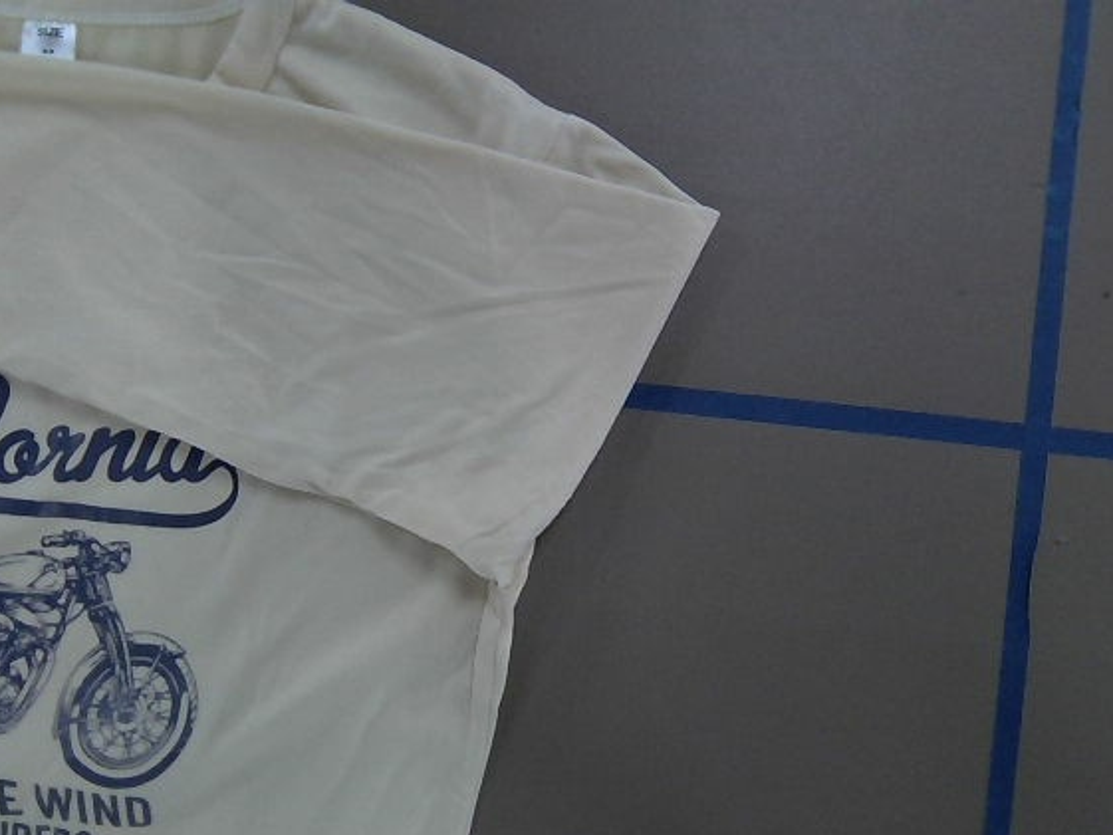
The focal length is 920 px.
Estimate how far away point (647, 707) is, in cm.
34.3
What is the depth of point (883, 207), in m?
0.349
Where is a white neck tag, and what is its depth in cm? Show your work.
Position in the image: (44, 38)
Opposite edges: (22, 36), (75, 41)
Size in pixels = √((75 - 22)² + (41 - 36)²) = 53 px
Real size ≈ 2.0 cm
Distance = focal length · real size / size in pixels = 920 · 2.0 / 53 = 34.7 cm
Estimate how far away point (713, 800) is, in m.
0.342
